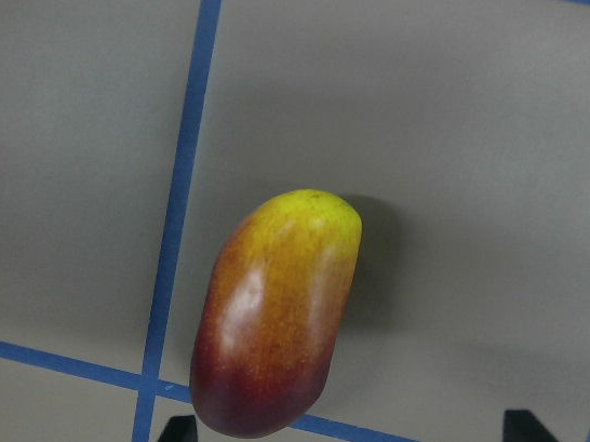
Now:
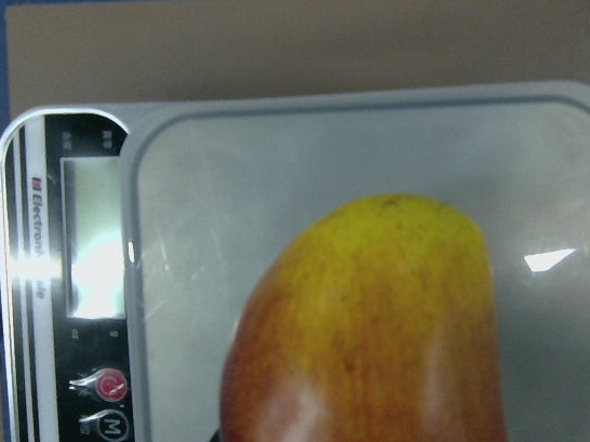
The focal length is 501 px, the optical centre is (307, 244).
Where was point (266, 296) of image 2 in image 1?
moved
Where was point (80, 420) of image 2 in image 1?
out of view
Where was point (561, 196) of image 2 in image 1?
out of view
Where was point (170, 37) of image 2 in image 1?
out of view
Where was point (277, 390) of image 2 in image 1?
moved
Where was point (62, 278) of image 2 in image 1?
out of view
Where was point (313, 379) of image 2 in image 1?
moved
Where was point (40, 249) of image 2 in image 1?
out of view
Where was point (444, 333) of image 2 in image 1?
moved
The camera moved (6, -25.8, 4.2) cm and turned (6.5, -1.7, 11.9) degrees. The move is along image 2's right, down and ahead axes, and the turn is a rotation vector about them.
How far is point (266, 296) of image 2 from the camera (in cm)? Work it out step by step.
Match in image 1: it moved, so can't triangulate
Estimated depth ≈ 9.8 cm
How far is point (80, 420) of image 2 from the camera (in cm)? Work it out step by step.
Match in image 1: out of view, so can't triangulate
Estimated depth ≈ 17.5 cm
